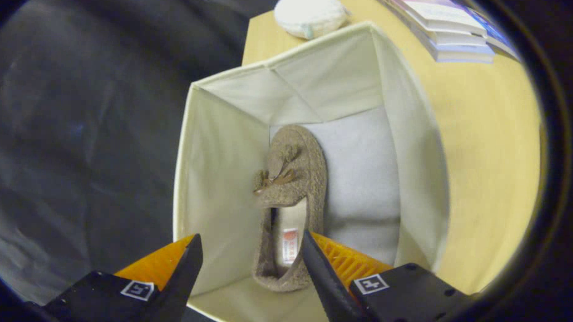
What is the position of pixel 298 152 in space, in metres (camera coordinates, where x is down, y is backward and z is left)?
(-0.013, -0.267, -0.016)

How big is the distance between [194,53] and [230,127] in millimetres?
389

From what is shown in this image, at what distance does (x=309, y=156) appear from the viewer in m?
0.258

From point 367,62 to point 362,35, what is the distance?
3.7cm

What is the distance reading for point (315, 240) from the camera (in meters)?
0.128

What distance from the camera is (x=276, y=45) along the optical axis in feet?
1.309

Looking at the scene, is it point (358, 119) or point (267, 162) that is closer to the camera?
point (358, 119)

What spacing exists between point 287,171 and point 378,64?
0.182 metres

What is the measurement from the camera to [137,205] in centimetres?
34.5

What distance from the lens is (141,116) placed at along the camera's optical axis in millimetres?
347

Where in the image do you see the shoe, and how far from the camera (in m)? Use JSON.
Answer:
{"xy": [290, 203], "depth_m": 0.245}

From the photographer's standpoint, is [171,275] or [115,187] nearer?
[171,275]

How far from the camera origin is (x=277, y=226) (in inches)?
10.53

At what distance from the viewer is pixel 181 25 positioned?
0.372 metres

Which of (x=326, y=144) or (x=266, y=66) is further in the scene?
(x=326, y=144)

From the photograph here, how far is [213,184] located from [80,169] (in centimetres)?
29.4

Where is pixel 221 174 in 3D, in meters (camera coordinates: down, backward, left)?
(0.019, -0.229, 0.076)

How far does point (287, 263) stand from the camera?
0.817 ft
